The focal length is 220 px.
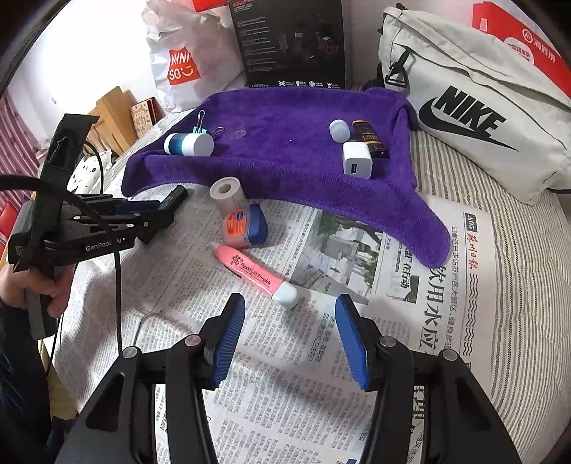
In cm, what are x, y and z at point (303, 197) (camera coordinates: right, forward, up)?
(1.1, 18.8, 4.0)

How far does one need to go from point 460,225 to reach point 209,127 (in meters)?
0.372

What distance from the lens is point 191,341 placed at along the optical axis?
73 mm

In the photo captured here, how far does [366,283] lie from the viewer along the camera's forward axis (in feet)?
0.500

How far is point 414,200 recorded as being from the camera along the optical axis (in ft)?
0.457

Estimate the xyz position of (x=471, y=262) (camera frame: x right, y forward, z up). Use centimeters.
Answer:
(15.3, 13.8, -1.7)

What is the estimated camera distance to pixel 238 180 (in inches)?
7.30

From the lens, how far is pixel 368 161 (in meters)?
0.181

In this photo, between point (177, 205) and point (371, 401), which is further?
point (177, 205)

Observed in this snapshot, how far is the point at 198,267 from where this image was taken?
0.178 metres

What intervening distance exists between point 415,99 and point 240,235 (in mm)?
285

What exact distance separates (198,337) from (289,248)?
113 millimetres

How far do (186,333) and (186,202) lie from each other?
0.146 meters

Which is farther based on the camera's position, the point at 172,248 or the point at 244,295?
the point at 172,248

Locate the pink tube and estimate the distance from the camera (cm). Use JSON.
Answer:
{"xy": [255, 273], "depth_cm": 15.6}

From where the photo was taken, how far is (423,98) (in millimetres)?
203

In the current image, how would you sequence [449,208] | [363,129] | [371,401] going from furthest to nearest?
1. [363,129]
2. [449,208]
3. [371,401]

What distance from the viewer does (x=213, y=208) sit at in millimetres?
214
